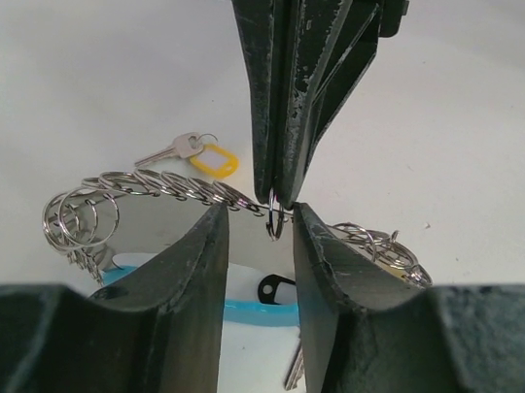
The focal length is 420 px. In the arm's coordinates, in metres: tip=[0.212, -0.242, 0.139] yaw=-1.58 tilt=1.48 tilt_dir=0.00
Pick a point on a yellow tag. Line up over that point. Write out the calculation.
Yellow tag: at (215, 161)
Spot straight below the gripper: (259, 213)
Offset right in the image ≈ -0.042 m
Offset up in the image ≈ 0.110 m
Image right, in the arm's axes = (cos(yaw), sin(yaw)) = (cos(-1.58), sin(-1.58)) = (-0.009, -1.000)
Image up, in the arm's axes = (-sin(yaw), cos(yaw)) = (1.000, -0.009)
Move = offset right * image right + offset up * image up = -0.042 * (-0.009, -1.000) + 0.110 * (1.000, -0.009) = (0.110, 0.041) m
New position = tip + move = (0.212, -0.242) + (0.110, 0.041) = (0.322, -0.201) m
Distance to move = sqrt(0.110^2 + 0.041^2) = 0.117 m
Lined up before moving (within 0.02 m)? 0.117 >= 0.02, so no
